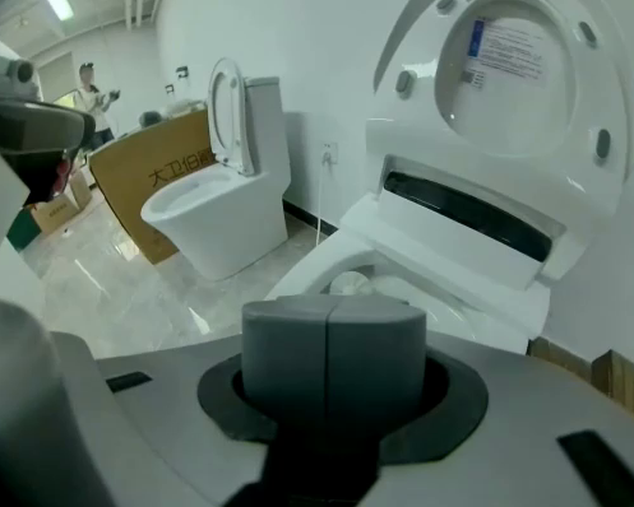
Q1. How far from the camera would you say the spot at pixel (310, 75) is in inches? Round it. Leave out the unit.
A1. 20

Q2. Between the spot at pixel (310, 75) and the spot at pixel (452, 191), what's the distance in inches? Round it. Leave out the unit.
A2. 25

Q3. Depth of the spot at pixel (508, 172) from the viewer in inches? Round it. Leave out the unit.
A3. 6

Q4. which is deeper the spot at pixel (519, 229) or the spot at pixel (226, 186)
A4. spot at pixel (226, 186)

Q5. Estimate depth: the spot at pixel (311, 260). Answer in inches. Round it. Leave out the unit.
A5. 14

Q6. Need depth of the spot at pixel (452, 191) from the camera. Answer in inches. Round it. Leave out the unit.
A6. 10

